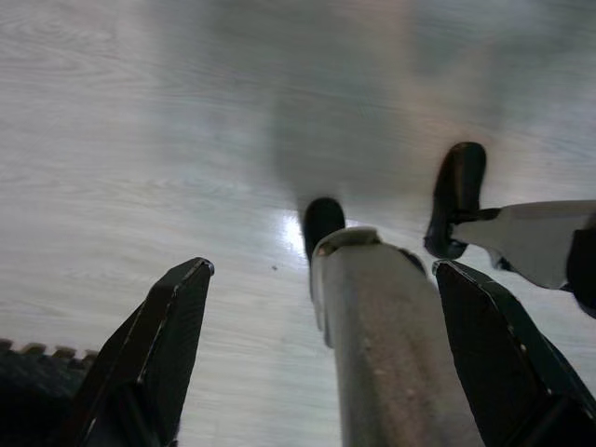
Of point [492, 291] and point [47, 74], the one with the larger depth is point [47, 74].
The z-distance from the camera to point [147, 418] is 7.0 cm.
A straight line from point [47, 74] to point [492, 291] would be 70.9 cm long.
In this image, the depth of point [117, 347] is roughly 7.0 cm.
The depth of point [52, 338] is 71.8 cm.
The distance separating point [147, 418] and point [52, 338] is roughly 80.8 cm.
